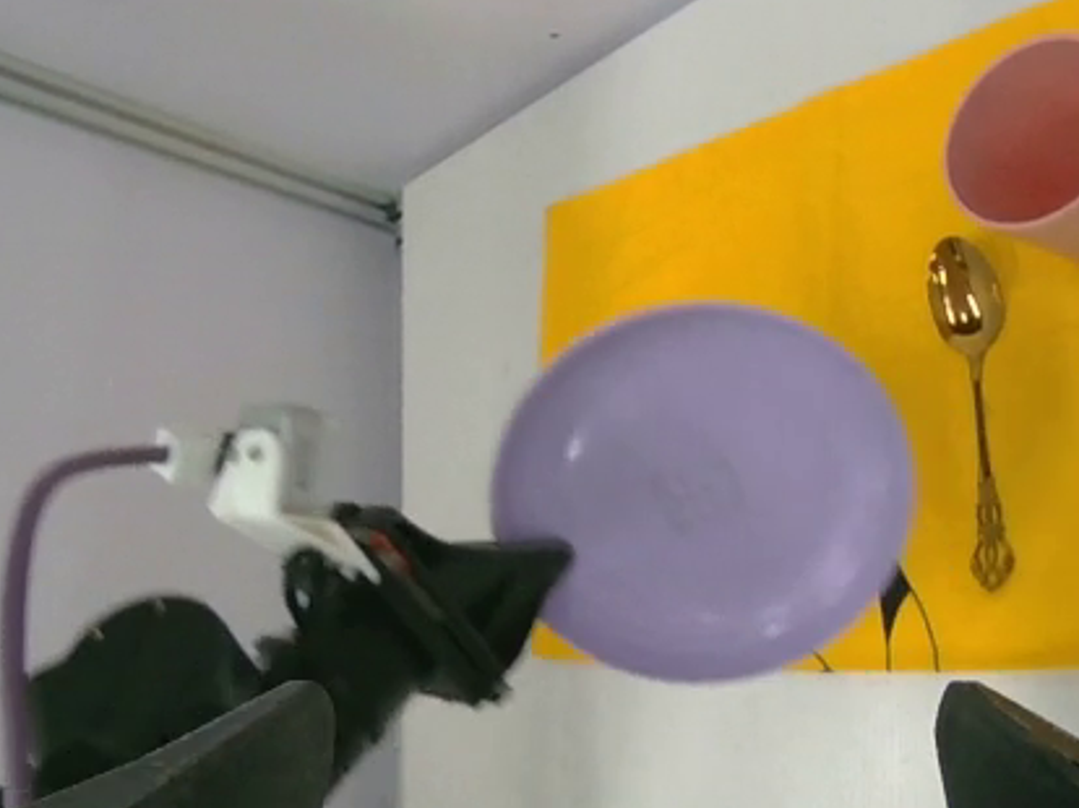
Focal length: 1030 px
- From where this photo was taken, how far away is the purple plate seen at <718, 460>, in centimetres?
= 49.9
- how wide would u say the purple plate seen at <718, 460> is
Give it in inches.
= 7.8
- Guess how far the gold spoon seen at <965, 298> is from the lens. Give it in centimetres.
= 58.2
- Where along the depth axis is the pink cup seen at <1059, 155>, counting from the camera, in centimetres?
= 50.5
